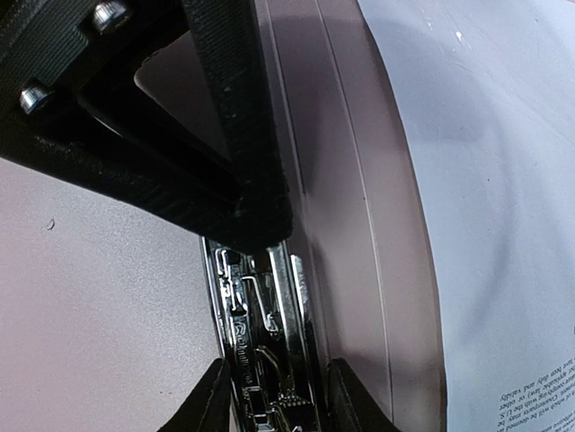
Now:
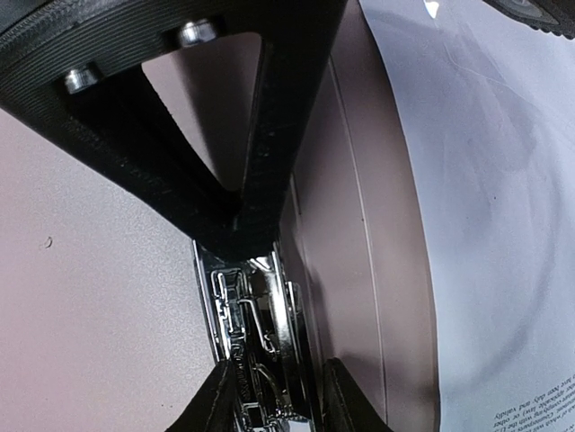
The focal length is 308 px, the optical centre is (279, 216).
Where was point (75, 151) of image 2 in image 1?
on the gripper
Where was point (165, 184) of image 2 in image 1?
on the gripper
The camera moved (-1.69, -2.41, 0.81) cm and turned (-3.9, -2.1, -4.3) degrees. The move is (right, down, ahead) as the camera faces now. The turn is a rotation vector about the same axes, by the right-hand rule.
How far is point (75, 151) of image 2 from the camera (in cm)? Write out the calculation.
In image 1: it moves with the camera, so can't triangulate
Depth by eye ~ 5.2 cm
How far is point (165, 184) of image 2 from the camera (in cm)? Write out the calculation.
In image 1: it moves with the camera, so can't triangulate
Depth by eye ~ 6.7 cm
